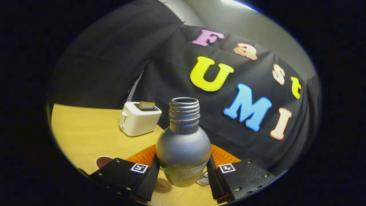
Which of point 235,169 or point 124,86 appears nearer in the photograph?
point 235,169

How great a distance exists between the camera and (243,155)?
0.52m

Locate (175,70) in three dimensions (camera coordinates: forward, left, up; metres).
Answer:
(0.775, 0.090, 0.366)

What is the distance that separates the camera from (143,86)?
900 mm

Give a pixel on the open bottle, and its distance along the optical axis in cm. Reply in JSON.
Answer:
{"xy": [183, 149], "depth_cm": 8.0}

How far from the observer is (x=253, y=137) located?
51.8cm

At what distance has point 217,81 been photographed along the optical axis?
654 millimetres

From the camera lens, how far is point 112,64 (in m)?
0.56

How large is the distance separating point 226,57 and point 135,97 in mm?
1012

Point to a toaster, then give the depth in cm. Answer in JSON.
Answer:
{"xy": [139, 118], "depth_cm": 39.9}

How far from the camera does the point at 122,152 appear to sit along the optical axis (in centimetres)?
26.3

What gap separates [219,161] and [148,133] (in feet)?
1.66

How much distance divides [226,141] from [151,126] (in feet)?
1.72

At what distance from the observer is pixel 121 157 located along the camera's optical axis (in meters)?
0.24

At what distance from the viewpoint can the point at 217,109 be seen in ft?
2.09

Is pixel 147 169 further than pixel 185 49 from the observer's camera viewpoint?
No

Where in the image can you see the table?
[85, 137]

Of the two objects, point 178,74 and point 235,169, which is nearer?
point 235,169

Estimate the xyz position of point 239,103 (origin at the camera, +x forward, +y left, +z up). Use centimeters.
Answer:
(58.9, -38.0, 2.5)

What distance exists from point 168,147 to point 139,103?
501mm
